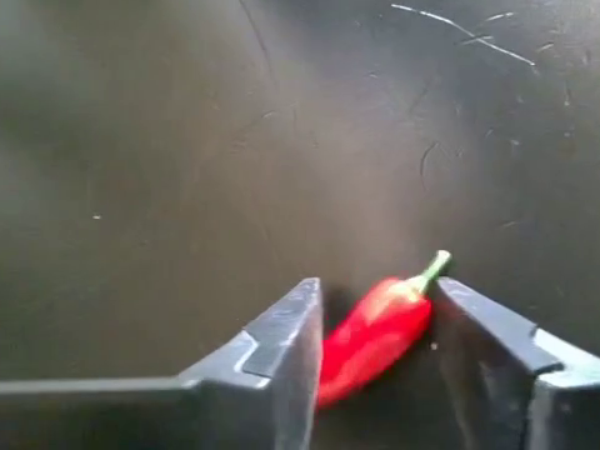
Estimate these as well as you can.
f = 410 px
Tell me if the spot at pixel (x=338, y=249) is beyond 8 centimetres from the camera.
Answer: yes
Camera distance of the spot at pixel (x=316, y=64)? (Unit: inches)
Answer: 5
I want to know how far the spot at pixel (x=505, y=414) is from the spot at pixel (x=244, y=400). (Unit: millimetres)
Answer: 46
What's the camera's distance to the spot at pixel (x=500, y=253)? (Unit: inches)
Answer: 4
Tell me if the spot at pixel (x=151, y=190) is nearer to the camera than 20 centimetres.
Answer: yes
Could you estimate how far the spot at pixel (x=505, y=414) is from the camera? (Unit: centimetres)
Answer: 6
